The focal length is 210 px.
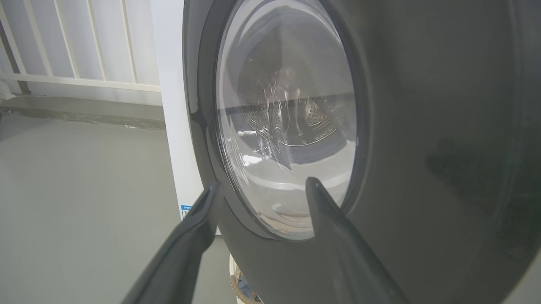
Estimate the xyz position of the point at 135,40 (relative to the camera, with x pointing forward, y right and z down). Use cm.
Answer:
(107.4, -69.7, -54.6)

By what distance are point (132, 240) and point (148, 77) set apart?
2.994 feet

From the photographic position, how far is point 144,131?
4.105 feet

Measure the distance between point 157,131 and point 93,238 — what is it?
746mm

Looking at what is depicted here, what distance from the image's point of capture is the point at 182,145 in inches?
19.41

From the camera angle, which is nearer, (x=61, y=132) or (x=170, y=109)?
(x=170, y=109)

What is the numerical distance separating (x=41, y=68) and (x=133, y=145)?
0.689m

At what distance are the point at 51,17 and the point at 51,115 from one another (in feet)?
1.877

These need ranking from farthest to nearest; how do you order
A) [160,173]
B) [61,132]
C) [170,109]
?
1. [61,132]
2. [160,173]
3. [170,109]

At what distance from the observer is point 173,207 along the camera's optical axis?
2.449 ft

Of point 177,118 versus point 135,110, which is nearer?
point 177,118

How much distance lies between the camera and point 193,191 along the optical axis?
0.560 meters

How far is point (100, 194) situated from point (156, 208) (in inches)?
9.40

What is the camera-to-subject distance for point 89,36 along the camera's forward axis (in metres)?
1.042

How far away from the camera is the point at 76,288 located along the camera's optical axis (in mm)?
484

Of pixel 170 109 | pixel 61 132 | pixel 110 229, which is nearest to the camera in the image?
pixel 170 109

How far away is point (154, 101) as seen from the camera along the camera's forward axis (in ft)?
4.244

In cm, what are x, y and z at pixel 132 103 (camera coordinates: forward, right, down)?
(130.1, -85.3, -26.4)

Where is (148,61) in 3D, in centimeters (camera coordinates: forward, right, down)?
(112.9, -65.2, -45.5)

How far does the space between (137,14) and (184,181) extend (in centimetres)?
97.9

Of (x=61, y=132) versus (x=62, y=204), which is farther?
(x=61, y=132)

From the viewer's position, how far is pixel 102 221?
0.667m

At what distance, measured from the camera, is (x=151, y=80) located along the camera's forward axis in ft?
3.874
